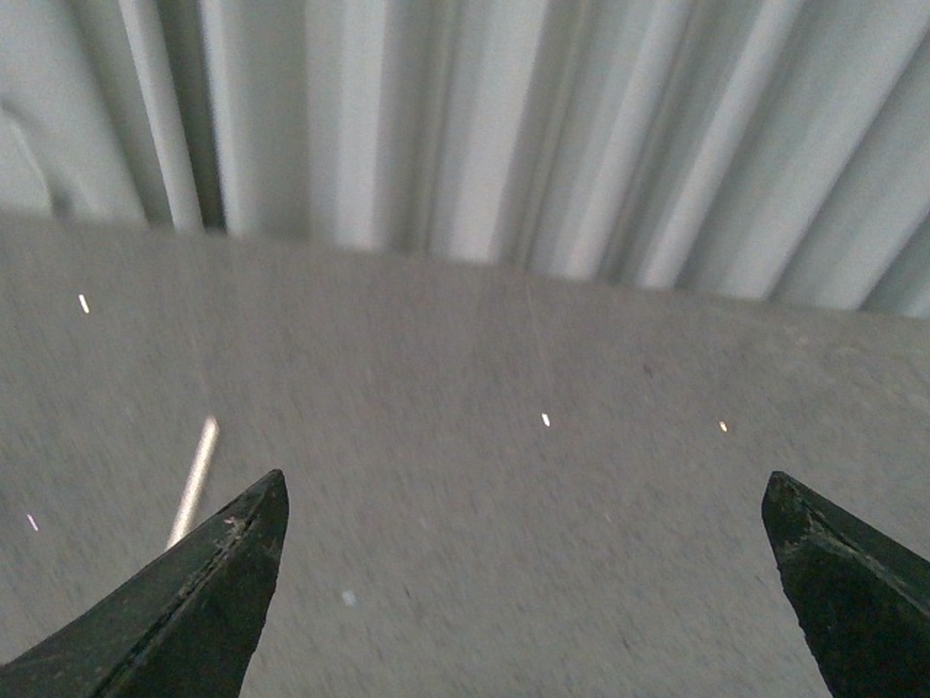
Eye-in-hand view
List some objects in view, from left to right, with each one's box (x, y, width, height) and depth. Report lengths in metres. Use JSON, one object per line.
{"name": "white curtain", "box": [0, 0, 930, 317], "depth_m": 0.611}
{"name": "white stick", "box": [166, 417, 52, 133], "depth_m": 0.388}

